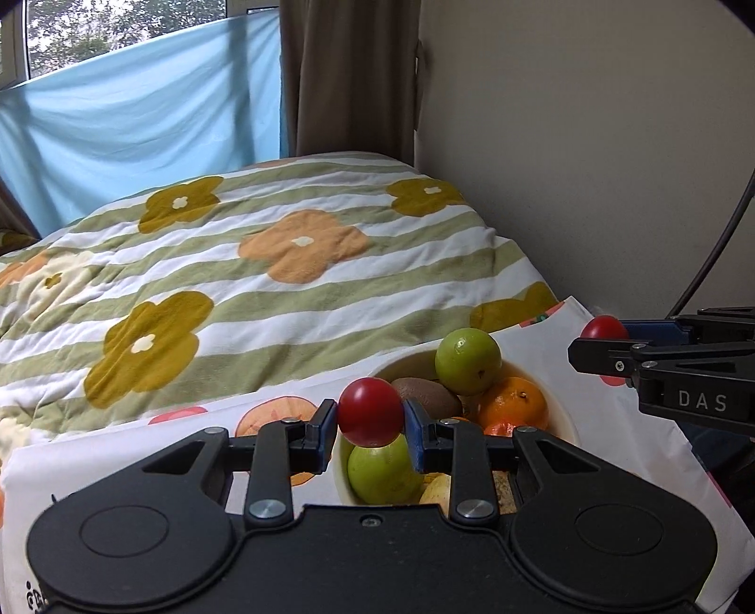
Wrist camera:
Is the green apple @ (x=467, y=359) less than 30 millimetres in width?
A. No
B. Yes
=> A
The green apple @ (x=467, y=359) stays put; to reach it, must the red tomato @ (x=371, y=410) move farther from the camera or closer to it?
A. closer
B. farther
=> B
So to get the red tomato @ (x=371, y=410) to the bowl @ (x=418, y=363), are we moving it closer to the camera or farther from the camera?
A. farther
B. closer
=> A
